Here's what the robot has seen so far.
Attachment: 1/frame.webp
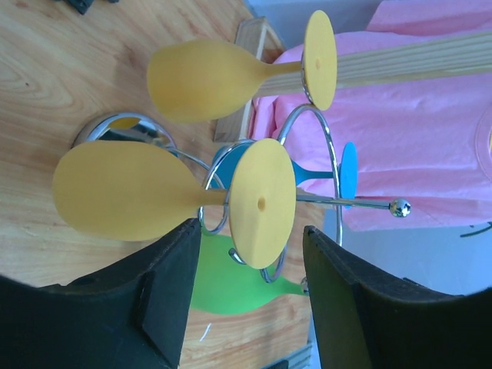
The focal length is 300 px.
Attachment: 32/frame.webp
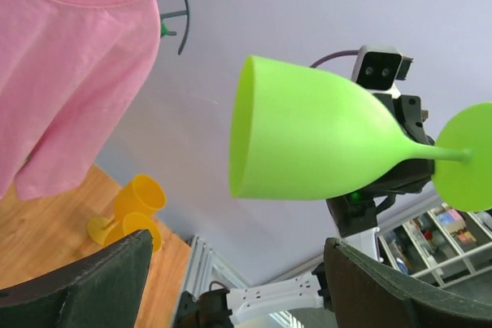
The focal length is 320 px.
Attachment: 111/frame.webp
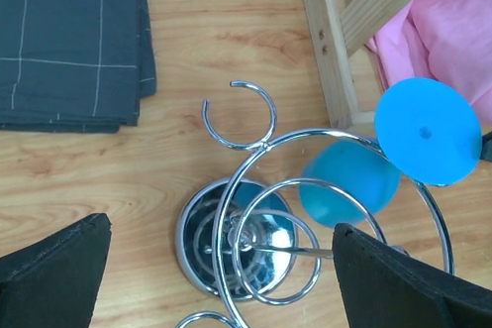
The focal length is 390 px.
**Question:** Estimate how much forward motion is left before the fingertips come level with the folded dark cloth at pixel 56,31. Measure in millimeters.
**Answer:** 327 millimeters

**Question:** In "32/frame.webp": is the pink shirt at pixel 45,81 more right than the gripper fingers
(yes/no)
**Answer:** no

